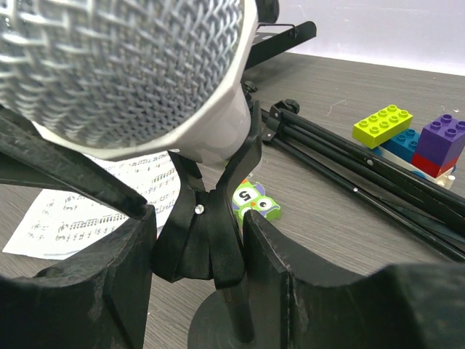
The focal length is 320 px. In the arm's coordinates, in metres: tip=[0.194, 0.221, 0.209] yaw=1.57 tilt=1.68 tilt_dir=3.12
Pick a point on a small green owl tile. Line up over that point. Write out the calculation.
Small green owl tile: at (249, 199)
Where the gripper would land: (199, 216)
Offset right in the image ~ 0.027 m
Offset up in the image ~ 0.168 m
Image right, in the arm's axes = (cos(yaw), sin(yaw)) = (cos(1.57), sin(1.57)) = (0.001, 1.000)
Image up, in the arm's axes = (-sin(yaw), cos(yaw)) = (-1.000, 0.001)
Move = offset right * image right + offset up * image up = 0.027 * (0.001, 1.000) + 0.168 * (-1.000, 0.001) = (-0.168, 0.027) m
New position = tip + move = (0.194, 0.221) + (-0.168, 0.027) = (0.026, 0.248) m
Distance to move = sqrt((-0.168)**2 + 0.027**2) = 0.170 m
Lined up before moving (within 0.02 m)? 0.170 >= 0.02, so no
